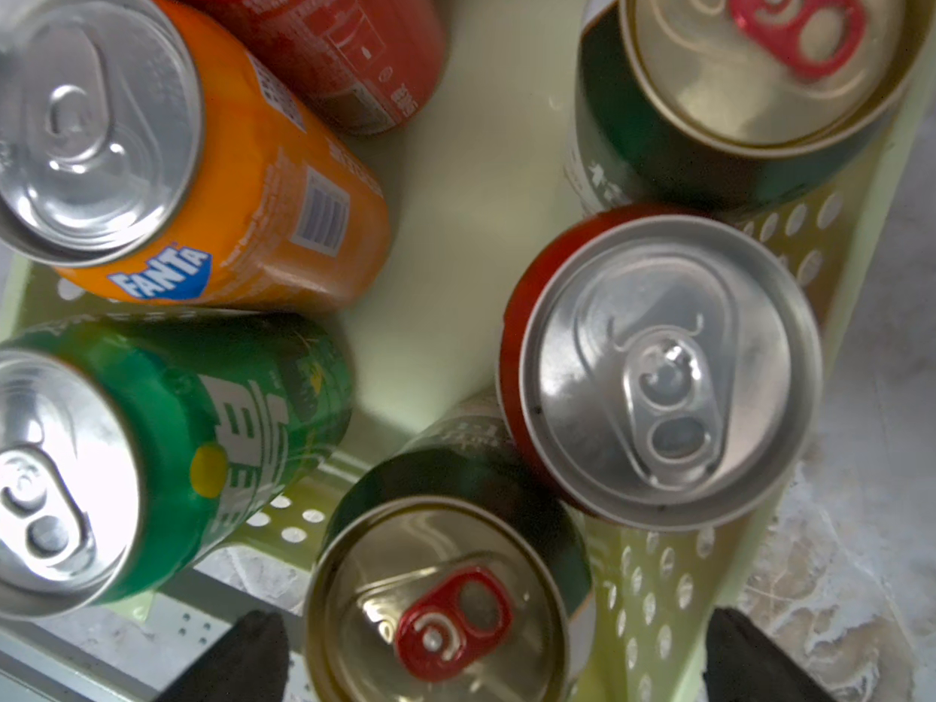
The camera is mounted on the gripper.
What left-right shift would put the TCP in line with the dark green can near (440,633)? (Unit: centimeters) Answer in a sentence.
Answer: To be in line with the dark green can near (440,633), the fingertips should slide 1.2 cm to the left.
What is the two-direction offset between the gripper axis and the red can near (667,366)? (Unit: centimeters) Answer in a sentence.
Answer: In gripper coordinates, pointing the fingers straight at the red can near (667,366) calls for a shift of 3.1 cm to the right and 4.3 cm up.
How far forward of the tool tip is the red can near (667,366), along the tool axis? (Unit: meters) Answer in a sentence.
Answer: The red can near (667,366) lies ahead of the gripper tips, along the gripper axis, by 0.020 m.
